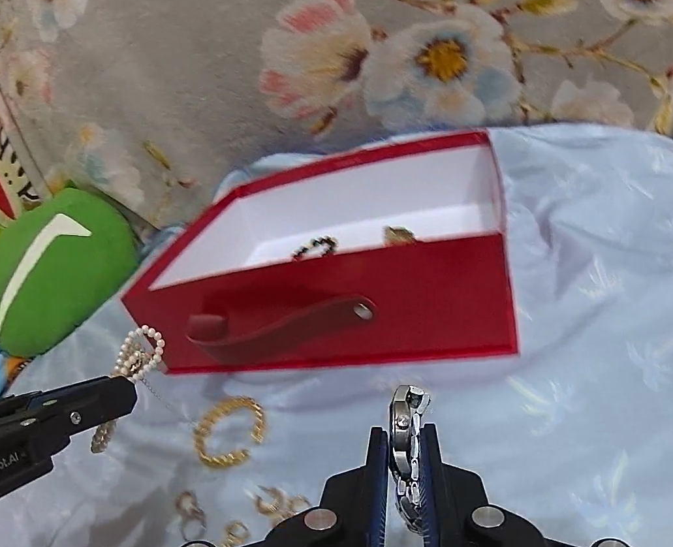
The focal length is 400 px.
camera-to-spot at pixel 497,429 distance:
8.0in.
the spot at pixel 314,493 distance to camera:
8.2in.
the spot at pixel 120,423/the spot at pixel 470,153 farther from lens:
The spot at pixel 470,153.
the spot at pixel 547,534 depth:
5.5in.
